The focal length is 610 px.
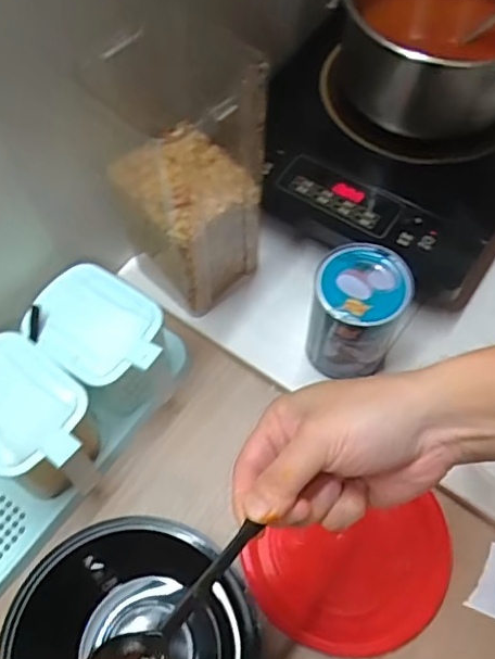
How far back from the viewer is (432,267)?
558 mm

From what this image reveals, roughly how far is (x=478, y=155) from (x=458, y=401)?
0.367 metres

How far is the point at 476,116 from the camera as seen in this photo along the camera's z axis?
0.561 meters

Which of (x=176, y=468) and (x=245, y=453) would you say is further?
(x=176, y=468)

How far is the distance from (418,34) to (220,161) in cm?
32.7

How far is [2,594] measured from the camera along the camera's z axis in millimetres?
480

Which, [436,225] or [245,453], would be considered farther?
[436,225]

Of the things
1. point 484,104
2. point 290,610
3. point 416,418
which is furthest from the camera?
point 484,104

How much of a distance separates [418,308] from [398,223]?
0.081 m

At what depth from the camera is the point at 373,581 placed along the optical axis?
481 millimetres

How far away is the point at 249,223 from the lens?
1.782ft

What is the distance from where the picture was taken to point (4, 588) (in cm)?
48.3

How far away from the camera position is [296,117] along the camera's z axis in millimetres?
841

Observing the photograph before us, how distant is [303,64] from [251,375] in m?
0.434

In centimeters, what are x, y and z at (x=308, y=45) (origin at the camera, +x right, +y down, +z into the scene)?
(7.5, -34.7, 74.4)

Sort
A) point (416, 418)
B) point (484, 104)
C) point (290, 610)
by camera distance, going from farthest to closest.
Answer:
point (484, 104), point (290, 610), point (416, 418)

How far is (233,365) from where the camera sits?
22.71 inches

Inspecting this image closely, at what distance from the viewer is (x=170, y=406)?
0.577 metres

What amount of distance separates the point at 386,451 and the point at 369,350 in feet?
0.650

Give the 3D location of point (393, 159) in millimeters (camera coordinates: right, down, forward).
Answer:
(145, -169, 607)

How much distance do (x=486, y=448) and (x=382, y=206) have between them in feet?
1.019

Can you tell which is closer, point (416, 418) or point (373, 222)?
point (416, 418)

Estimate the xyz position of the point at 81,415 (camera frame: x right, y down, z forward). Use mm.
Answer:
(-125, 65, 454)
